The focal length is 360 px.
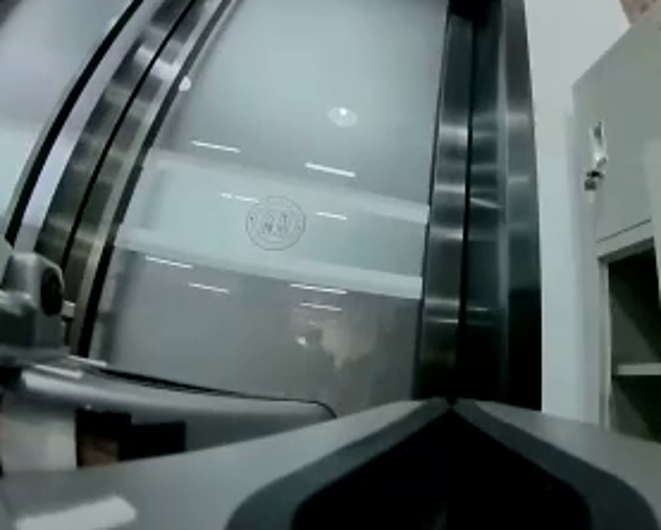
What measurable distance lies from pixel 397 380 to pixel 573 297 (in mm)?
413

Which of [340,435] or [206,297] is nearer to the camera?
[340,435]

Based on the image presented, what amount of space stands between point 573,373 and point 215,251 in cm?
77.3

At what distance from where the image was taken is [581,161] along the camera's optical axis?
0.63 m

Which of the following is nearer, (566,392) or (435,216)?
(566,392)

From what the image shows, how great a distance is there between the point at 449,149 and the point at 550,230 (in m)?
0.38

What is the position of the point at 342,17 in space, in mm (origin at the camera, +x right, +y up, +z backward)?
(-9, 760, -1002)

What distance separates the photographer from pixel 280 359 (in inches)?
30.51

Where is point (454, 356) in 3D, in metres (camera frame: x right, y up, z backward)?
(0.265, -0.211, -0.765)

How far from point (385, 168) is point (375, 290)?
308 mm

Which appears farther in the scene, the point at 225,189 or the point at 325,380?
the point at 225,189

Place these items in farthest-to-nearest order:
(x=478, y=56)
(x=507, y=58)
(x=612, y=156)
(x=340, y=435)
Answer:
1. (x=478, y=56)
2. (x=507, y=58)
3. (x=612, y=156)
4. (x=340, y=435)

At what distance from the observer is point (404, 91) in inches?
37.15

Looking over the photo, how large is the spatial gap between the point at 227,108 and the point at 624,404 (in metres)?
1.11

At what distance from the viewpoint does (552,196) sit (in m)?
0.64

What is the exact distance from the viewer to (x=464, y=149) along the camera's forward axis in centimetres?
89.3

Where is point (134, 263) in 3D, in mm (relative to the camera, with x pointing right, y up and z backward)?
(-430, -3, -812)

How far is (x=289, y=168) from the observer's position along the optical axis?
0.87 meters

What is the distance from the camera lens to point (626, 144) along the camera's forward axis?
489 mm

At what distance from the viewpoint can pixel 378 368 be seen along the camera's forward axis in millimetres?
772

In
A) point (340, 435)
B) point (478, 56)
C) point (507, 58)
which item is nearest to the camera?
point (340, 435)

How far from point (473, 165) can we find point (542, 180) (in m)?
0.23

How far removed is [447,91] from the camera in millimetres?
940
